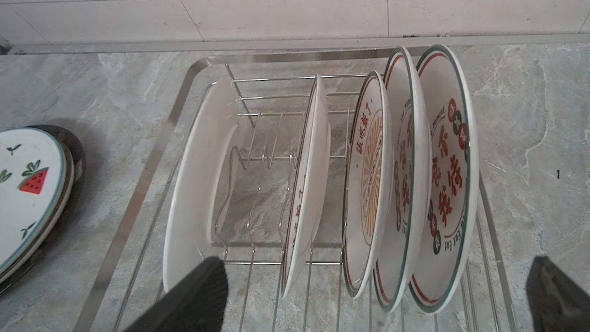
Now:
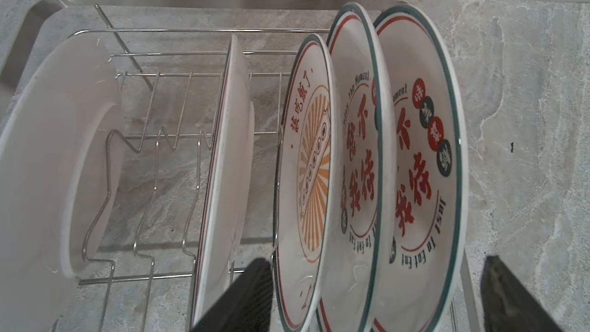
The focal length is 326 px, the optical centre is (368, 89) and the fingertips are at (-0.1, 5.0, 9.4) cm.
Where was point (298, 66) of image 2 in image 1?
[361, 101]
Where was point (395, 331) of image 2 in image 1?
[428, 294]
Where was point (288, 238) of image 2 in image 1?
[355, 235]
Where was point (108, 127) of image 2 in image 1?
[233, 144]
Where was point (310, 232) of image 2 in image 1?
[371, 222]
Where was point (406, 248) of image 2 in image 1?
[445, 235]
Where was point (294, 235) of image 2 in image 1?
[359, 232]
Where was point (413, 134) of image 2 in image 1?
[449, 142]
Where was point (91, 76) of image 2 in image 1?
[226, 110]
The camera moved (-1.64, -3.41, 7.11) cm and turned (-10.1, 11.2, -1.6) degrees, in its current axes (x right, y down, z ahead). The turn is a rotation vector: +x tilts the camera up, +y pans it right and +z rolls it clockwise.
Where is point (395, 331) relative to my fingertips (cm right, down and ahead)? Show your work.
Match in image 1: (428, 294)
Lens distortion: small
With the camera's turn undone = (428, 294) rotated by (10.1, -11.2, 1.6) degrees = (357, 219)
Disparity in y = 219 - 331 = -112 px
Pixels from centre = 219 - 89 = 130 px
Depth = (focal length × move down - pixels from centre × move ahead) / disparity = (326 × (-3.41) - 130 × 7.11) / (-112) = (-1111.66 - 924.3) / (-112) = -2035.96 / (-112) = 18.2 cm
Right of the camera ≈ 1.6 cm
Down from the camera ≈ 12.6 cm
Offset = (right, down, depth) - fingertips = (1.6, 12.6, 18.2) - (-0.1, 5.0, 9.4) = (1.7, 7.6, 8.8) cm
Between the fingers? no
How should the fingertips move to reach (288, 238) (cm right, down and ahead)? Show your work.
Match in image 1: (355, 235)
Lens distortion: small
With the camera's turn undone = (355, 235) rotated by (10.1, -11.2, 1.6) degrees = (289, 172)
Disparity in y = 172 - 238 = -66 px
Pixels from centre = 172 - 89 = 83 px
Depth = (focal length × move down - pixels from centre × move ahead) / disparity = (326 × (-3.41) - 83 × 7.11) / (-66) = (-1111.66 - 590.13) / (-66) = -1701.79 / (-66) = 25.8 cm
Right of the camera ≈ -6.2 cm
Down from the camera ≈ 10.9 cm
Offset = (right, down, depth) - fingertips = (-6.2, 10.9, 25.8) - (-0.1, 5.0, 9.4) = (-6.1, 5.9, 16.4) cm
Between the fingers? no
